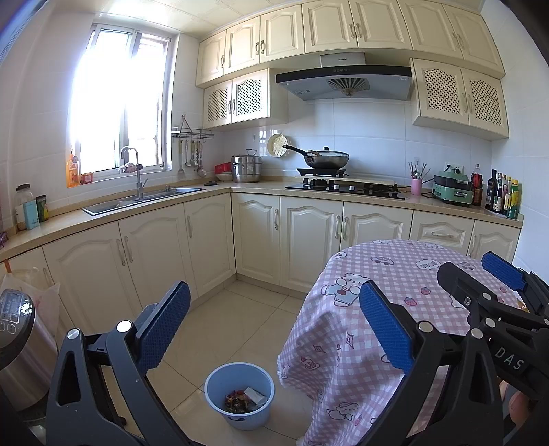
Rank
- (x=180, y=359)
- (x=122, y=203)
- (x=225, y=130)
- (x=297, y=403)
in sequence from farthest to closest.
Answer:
(x=225, y=130) > (x=122, y=203) > (x=180, y=359) > (x=297, y=403)

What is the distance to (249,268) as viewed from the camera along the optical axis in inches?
64.12

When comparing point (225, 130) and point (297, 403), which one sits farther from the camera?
point (225, 130)

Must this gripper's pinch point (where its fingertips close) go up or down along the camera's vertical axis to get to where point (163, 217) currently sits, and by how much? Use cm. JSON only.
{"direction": "up", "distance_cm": 6.7}

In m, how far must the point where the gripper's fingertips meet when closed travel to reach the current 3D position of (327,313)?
0.303

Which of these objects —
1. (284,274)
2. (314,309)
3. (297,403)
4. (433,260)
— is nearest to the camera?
(314,309)

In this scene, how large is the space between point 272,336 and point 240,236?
775 millimetres

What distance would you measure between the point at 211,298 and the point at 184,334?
40.7 cm

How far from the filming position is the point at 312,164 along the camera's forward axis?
4.562 feet

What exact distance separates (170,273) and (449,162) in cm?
211.0

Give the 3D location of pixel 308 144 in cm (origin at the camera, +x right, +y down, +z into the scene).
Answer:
(29.5, -67.6, 172.4)

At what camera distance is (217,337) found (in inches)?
43.00

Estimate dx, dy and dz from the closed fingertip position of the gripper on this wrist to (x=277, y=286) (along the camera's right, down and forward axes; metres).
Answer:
(0.024, 0.439, 1.415)

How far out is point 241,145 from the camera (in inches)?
80.23

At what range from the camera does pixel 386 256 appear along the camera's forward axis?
0.559 m

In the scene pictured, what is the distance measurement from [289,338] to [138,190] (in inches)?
53.37

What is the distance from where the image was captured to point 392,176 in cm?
144.5

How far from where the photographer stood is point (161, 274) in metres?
1.069

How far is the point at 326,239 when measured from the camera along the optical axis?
4.111 feet

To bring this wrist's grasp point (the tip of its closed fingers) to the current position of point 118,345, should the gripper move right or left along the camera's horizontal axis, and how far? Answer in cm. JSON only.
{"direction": "left", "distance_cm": 6.2}

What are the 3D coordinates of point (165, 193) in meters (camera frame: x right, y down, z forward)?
(-0.767, -0.213, 1.357)

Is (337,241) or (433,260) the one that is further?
(337,241)

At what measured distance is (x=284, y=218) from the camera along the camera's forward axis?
136.1 centimetres

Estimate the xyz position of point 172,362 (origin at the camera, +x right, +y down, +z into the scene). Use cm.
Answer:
(-54.8, 74.6, 86.1)

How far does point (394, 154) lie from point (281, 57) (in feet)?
3.686

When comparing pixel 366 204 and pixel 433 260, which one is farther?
pixel 366 204

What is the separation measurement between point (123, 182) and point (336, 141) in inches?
66.71
